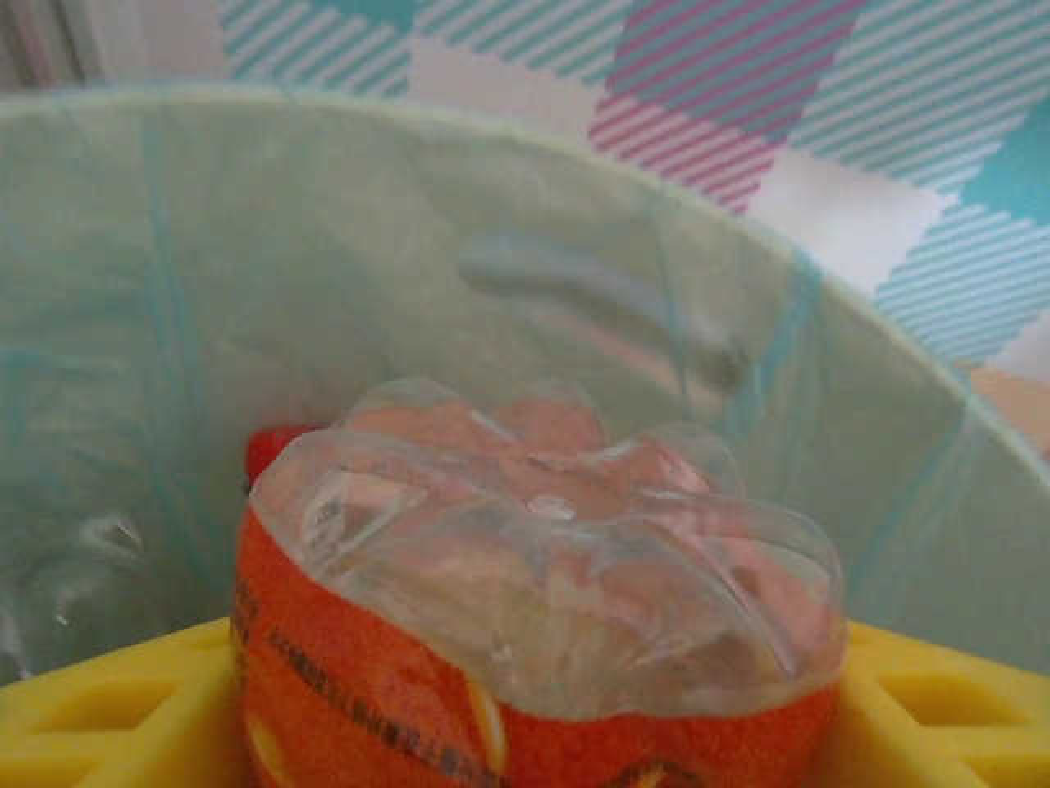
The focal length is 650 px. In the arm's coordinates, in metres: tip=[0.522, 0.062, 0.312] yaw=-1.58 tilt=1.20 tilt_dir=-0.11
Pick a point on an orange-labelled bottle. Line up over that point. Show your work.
Orange-labelled bottle: at (542, 558)
Spot straight below the gripper: (521, 640)
Gap right in the image ≈ -0.006 m, after correcting for the viewing angle (in raw pixels, the point is right of the landing spot)
Gap up in the image ≈ -0.005 m, after correcting for the viewing angle (in raw pixels, the point is above the landing spot)
Image right, in the arm's axes = (cos(yaw), sin(yaw)) = (cos(-1.58), sin(-1.58)) = (-0.009, -1.000)
Image up, in the arm's axes = (-sin(yaw), cos(yaw)) = (1.000, -0.009)
Move = gap right × image right + gap up × image up = -0.006 × (-0.009, -1.000) + (-0.005) × (1.000, -0.009) = (-0.005, 0.006) m
Target = tip + move = (0.522, 0.062) + (-0.005, 0.006) = (0.517, 0.068) m
Distance to move = √((-0.005)² + 0.006²) = 0.008 m
Lined up before moving (within 0.02 m)? 0.008 < 0.02, so yes
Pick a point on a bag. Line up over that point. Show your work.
Bag: at (148, 329)
Spot straight below the gripper: (521, 640)
Gap right in the image ≈ -0.087 m
Gap up in the image ≈ 0.086 m
Image right, in the arm's axes = (cos(yaw), sin(yaw)) = (cos(-1.58), sin(-1.58)) = (-0.009, -1.000)
Image up, in the arm's axes = (-sin(yaw), cos(yaw)) = (1.000, -0.009)
Move = gap right × image right + gap up × image up = -0.087 × (-0.009, -1.000) + 0.086 × (1.000, -0.009) = (0.087, 0.086) m
Target = tip + move = (0.522, 0.062) + (0.087, 0.086) = (0.609, 0.148) m
Distance to move = √(0.087² + 0.086²) = 0.122 m
Lined up before moving (within 0.02 m)? 0.122 ≥ 0.02, so no
